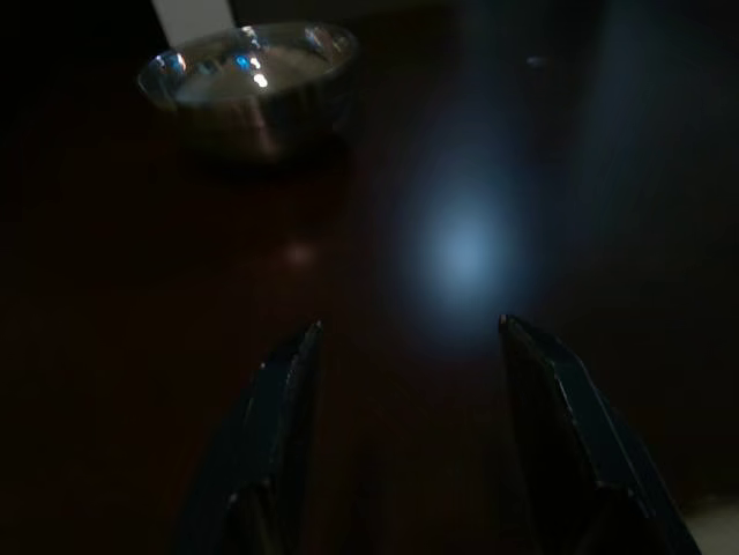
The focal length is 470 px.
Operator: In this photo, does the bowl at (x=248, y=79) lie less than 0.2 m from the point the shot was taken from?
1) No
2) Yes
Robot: 1)
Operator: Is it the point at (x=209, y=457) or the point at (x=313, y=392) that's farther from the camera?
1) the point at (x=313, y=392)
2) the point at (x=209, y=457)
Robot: 1)
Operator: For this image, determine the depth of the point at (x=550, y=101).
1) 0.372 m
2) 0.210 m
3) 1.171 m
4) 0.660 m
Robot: 1)
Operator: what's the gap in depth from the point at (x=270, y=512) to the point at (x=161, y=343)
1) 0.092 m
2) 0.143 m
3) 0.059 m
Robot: 2)
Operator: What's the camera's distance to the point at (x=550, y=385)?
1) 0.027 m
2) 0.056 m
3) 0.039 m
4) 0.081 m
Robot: 4)
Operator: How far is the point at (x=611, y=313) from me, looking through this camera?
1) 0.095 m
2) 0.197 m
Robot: 2)
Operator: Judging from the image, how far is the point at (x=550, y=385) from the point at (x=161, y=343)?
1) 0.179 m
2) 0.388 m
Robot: 1)
